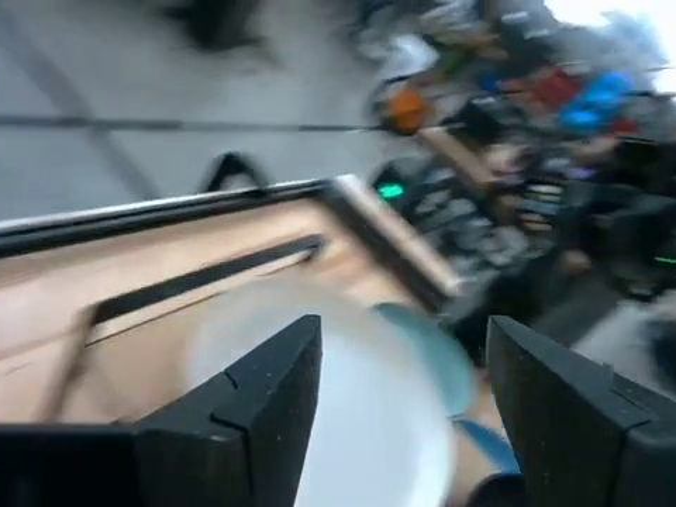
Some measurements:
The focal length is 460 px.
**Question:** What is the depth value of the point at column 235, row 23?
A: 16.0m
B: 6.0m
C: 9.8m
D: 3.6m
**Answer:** D

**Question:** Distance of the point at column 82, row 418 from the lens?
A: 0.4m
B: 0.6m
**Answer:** A

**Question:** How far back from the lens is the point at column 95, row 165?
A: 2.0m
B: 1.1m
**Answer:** A

